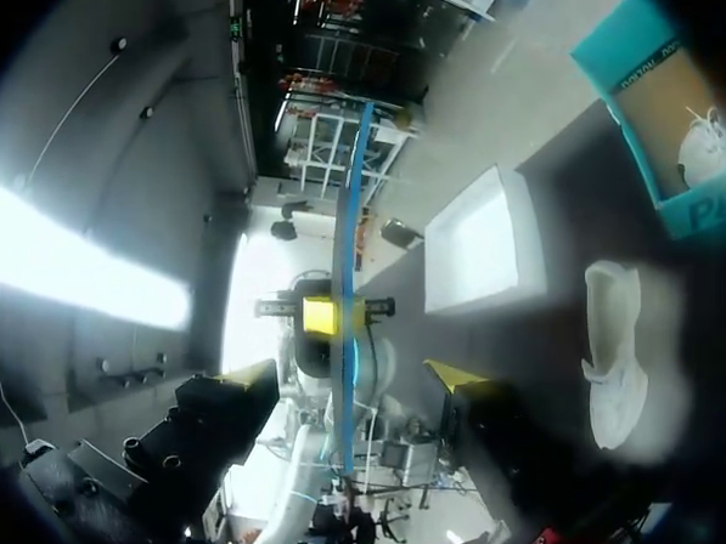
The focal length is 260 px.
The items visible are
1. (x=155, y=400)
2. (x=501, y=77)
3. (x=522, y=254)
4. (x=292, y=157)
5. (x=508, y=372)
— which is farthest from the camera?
(x=292, y=157)

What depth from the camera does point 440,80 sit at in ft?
7.95

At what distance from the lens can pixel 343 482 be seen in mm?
1642

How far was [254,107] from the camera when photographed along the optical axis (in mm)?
3474

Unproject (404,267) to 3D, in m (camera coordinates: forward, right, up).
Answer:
(1.214, 0.197, 0.020)

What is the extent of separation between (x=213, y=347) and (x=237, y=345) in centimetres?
52.1

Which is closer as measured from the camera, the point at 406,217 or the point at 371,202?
the point at 406,217

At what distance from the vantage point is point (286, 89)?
253.5 centimetres

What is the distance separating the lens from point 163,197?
2599 millimetres

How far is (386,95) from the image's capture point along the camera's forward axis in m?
2.92

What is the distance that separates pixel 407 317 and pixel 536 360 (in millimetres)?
699

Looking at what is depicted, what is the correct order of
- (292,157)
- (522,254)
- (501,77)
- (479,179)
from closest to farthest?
1. (522,254)
2. (479,179)
3. (501,77)
4. (292,157)

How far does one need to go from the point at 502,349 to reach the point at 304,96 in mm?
3281

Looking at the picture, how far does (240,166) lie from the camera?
13.736ft

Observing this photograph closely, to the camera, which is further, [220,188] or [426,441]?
[220,188]

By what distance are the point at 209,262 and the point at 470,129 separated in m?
4.75

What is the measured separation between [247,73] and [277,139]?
217.6cm

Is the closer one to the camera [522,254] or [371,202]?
[522,254]

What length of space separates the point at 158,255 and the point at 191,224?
1.05m

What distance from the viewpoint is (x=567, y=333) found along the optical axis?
0.36m

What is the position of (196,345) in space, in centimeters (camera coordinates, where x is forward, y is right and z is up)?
(397.3, -312.8, -140.7)

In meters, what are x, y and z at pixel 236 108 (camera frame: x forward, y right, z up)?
(2.928, -1.869, 2.450)

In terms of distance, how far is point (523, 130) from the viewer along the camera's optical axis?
1.30 m
